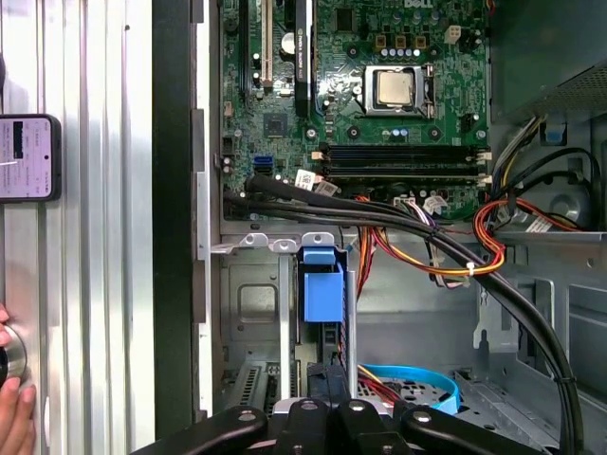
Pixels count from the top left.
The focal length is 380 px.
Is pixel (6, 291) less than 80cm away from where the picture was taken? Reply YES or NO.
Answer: YES.
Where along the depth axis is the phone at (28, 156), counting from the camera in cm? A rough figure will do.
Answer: It's about 34cm away.
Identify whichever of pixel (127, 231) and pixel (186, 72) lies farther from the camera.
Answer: It would be pixel (127, 231).
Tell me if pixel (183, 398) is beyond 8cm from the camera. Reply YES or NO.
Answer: YES.
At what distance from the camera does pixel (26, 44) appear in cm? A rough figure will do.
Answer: The camera is 35cm from pixel (26, 44).
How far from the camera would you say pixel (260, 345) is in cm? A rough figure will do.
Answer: It's roughly 35cm from the lens.
